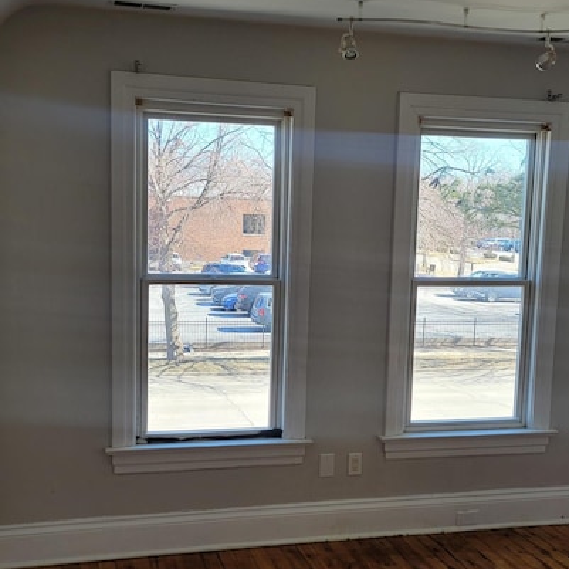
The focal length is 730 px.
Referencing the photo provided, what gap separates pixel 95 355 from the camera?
334 centimetres

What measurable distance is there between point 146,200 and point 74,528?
1.56 metres

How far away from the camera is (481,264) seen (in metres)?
3.84

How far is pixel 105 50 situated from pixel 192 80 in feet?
1.29

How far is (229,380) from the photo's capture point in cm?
357

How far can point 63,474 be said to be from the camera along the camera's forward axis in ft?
11.0

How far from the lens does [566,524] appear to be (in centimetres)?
396

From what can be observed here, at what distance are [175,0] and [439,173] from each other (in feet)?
5.05

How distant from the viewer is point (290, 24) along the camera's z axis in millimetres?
3371

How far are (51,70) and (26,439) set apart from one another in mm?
1639

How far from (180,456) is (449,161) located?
6.51 feet

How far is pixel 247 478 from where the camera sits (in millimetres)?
3579

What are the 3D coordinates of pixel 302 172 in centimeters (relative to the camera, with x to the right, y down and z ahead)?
(9, -53, 347)

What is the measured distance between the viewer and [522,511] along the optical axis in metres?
3.93

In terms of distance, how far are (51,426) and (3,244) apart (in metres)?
0.85

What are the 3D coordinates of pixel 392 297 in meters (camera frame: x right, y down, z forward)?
(0.54, 0.06, 3.65)

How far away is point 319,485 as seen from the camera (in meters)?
3.67

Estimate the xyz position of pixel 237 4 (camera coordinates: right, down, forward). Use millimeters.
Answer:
(-195, -1165, 3065)

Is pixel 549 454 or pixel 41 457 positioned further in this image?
pixel 549 454
